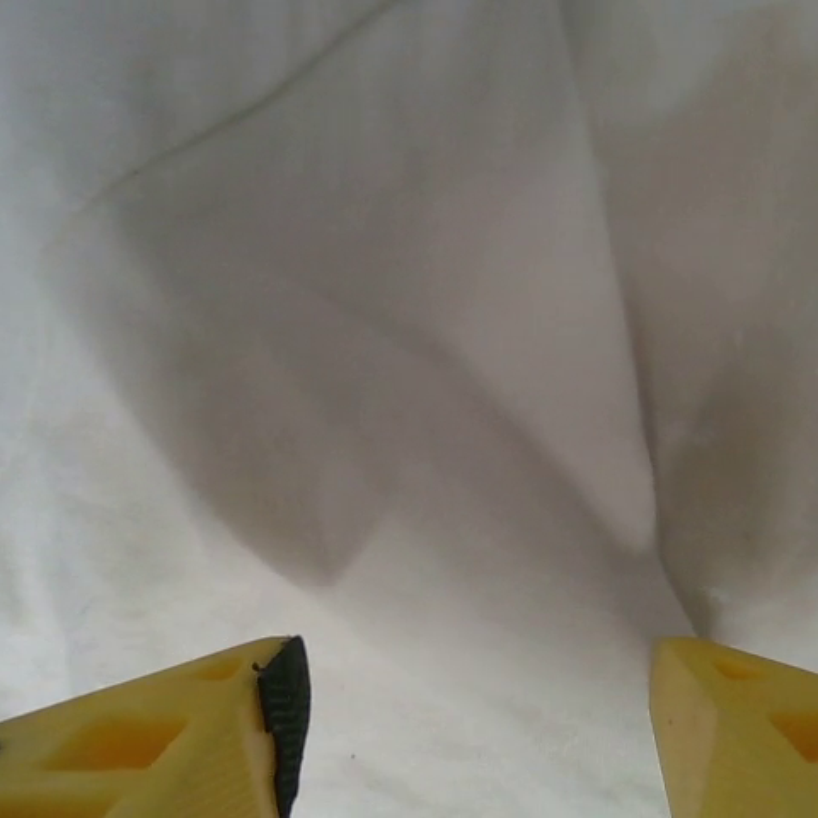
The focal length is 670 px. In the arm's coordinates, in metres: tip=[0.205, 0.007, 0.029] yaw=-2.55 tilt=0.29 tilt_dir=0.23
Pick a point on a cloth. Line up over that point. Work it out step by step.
Cloth: at (343, 314)
Going straight down, the gripper lands at: (510, 586)
Gap right in the image ≈ -0.027 m
Gap up in the image ≈ 0.044 m
Image right, in the arm's axes = (cos(yaw), sin(yaw)) = (cos(-2.55), sin(-2.55)) = (-0.830, -0.558)
Image up, in the arm's axes = (-sin(yaw), cos(yaw)) = (0.558, -0.830)
Move = gap right · image right + gap up · image up = -0.027 · (-0.830, -0.558) + 0.044 · (0.558, -0.830) = (0.047, -0.021) m
New position = tip + move = (0.205, 0.007) + (0.047, -0.021) = (0.252, -0.014) m
Distance to move = √(0.047² + (-0.021)²) = 0.051 m
Already lined up (within 0.02 m)? 0.051 ≥ 0.02, so no
